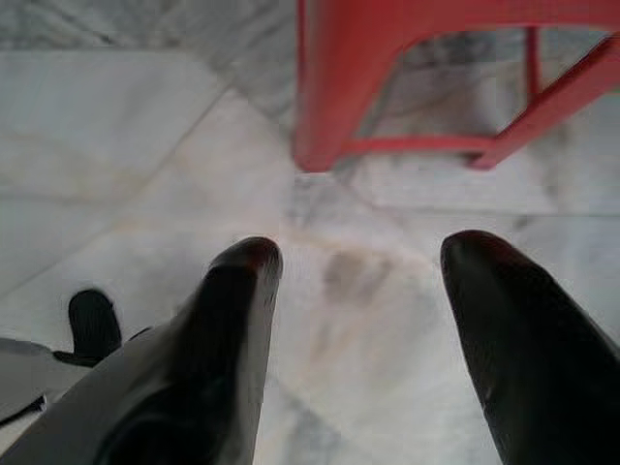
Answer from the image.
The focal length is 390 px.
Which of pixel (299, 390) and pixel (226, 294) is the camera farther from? pixel (299, 390)
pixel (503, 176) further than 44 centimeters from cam Yes
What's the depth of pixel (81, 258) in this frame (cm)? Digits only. 65.2
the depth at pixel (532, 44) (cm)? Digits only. 57.4
